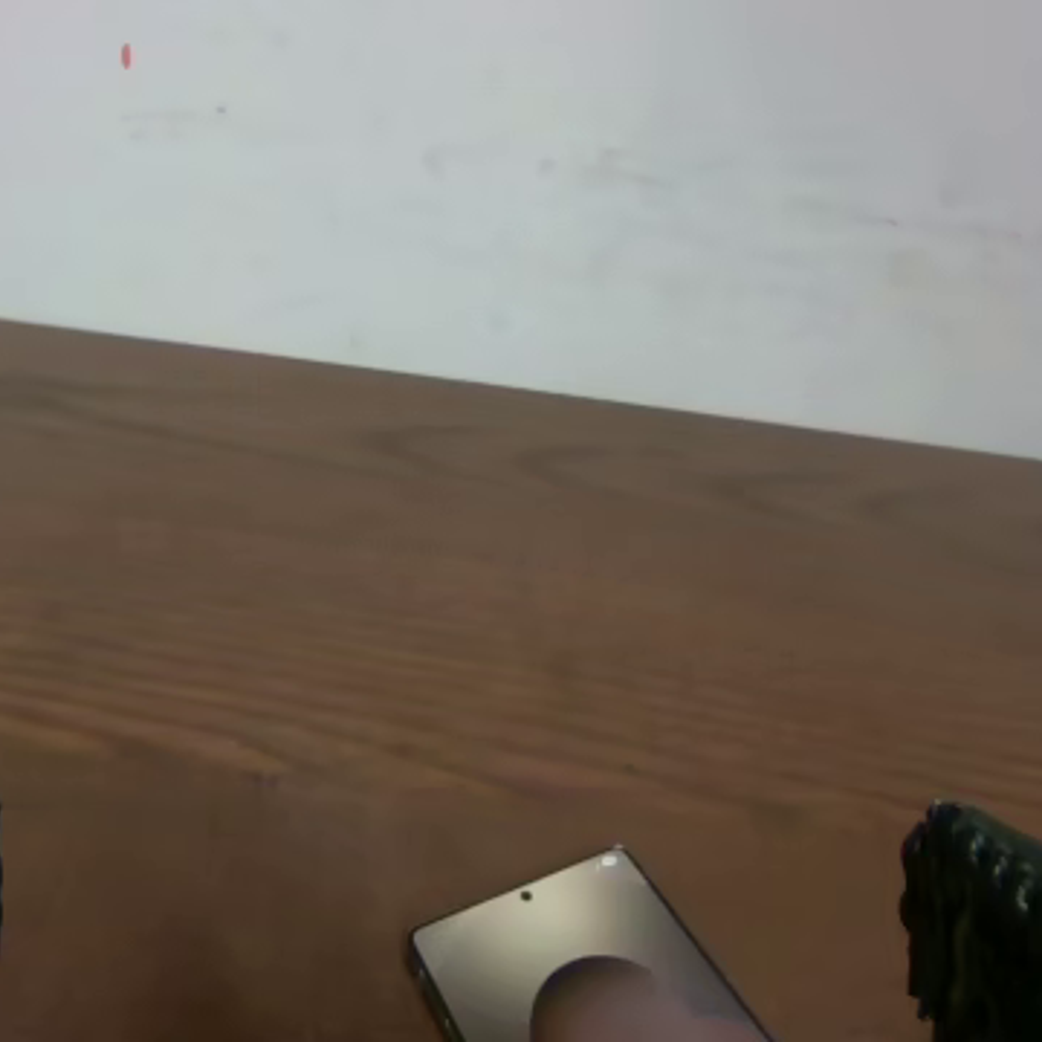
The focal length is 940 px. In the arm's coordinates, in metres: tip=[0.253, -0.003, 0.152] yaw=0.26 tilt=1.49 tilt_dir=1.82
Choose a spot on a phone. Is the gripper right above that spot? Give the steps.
Phone: at (565, 965)
Spot straight below the gripper: below the picture
Offset right in the picture ≈ 0.049 m
Offset up in the picture ≈ 0.095 m
Picture right, in the arm's axes = (cos(yaw), sin(yaw)) = (cos(0.26), sin(0.26)) = (0.966, 0.257)
Picture up, in the arm's axes = (-sin(yaw), cos(yaw)) = (-0.257, 0.966)
Move = offset right · picture right + offset up · picture up = 0.049 · (0.966, 0.257) + 0.095 · (-0.257, 0.966) = (0.023, 0.104) m
Target = tip + move = (0.253, -0.003) + (0.023, 0.104) = (0.276, 0.101) m
Length of the move = √(0.023² + 0.104²) = 0.107 m
Lined up (within 0.02 m)? 0.107 ≥ 0.02, so no
